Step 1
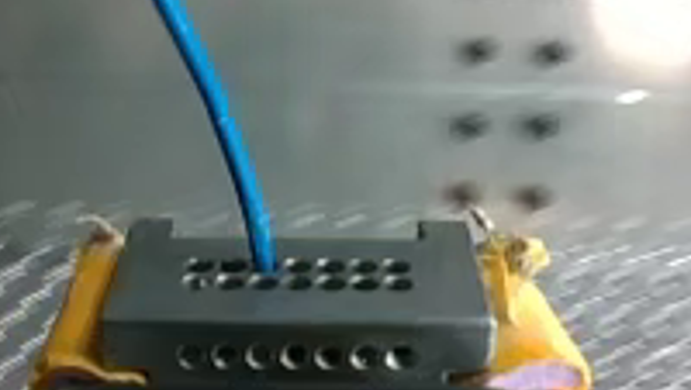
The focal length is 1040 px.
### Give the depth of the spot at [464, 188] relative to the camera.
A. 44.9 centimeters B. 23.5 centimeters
A

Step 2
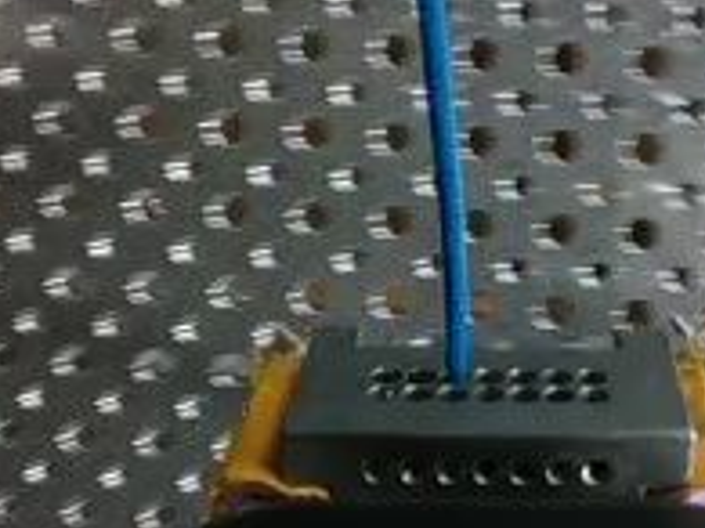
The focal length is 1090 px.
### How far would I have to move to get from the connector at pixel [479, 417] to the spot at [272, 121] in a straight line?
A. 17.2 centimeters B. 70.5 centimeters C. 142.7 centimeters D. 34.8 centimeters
A

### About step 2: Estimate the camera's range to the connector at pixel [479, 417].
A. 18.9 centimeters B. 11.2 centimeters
B

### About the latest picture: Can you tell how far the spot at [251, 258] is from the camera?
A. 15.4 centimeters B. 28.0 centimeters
B

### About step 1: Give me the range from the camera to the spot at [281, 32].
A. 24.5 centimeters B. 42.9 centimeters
B

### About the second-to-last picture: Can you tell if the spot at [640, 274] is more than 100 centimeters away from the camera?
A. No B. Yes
A

